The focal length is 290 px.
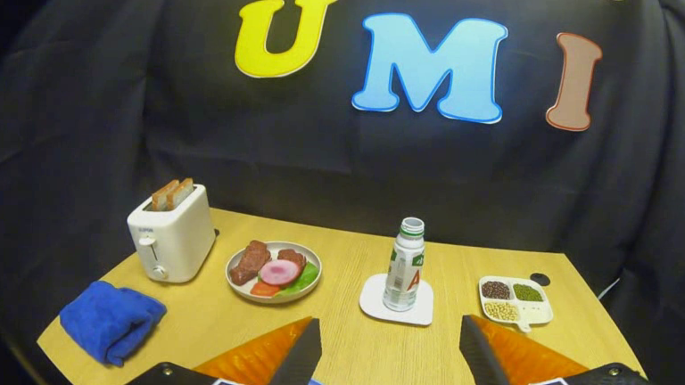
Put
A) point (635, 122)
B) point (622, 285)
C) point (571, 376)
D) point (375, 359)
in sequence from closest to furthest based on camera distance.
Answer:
point (571, 376) → point (375, 359) → point (635, 122) → point (622, 285)

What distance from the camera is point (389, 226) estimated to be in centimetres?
77.2

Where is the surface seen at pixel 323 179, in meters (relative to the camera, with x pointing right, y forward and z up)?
(-0.051, 0.757, 0.039)

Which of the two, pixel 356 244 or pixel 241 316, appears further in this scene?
pixel 356 244

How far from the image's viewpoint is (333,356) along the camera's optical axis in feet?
1.280

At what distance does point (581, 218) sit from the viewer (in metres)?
0.588

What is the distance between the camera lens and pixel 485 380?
3.17 inches

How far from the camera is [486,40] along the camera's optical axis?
20.06 inches

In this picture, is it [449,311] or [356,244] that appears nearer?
[449,311]

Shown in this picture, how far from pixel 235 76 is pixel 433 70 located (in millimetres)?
518

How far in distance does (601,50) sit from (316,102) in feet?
2.426

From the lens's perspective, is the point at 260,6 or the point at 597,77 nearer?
the point at 597,77

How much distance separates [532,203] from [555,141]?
0.635ft

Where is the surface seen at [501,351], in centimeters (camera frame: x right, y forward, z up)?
(6.2, 8.9, -7.5)

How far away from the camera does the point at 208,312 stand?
1.516 ft

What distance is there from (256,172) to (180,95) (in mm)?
406

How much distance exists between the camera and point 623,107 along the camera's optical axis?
444 mm

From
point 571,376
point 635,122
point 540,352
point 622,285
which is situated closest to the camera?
point 571,376

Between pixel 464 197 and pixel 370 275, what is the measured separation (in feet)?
1.034

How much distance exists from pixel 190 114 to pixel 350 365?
86.7cm

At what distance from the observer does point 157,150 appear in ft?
2.933

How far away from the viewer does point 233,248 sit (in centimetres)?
69.4

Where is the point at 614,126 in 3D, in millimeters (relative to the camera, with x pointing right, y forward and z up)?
(658, 474, 212)
